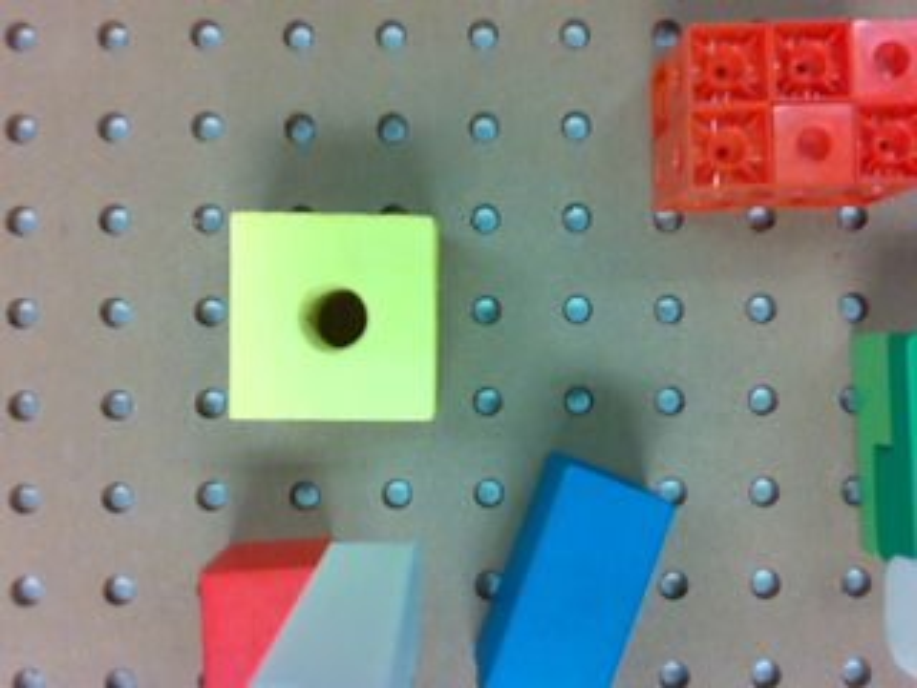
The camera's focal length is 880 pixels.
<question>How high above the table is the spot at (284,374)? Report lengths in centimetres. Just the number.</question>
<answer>3.2</answer>
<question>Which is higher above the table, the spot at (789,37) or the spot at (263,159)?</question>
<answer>spot at (789,37)</answer>
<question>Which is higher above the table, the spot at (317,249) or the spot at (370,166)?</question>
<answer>spot at (317,249)</answer>
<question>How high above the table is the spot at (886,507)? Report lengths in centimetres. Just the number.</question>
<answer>1.5</answer>
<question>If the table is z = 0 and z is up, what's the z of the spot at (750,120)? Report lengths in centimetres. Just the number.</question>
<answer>3.5</answer>
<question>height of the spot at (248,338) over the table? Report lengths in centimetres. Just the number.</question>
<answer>3.2</answer>
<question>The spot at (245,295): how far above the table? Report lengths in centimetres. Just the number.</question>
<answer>3.2</answer>
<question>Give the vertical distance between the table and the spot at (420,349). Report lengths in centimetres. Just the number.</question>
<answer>3.1</answer>
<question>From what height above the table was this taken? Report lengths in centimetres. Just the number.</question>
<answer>24.3</answer>
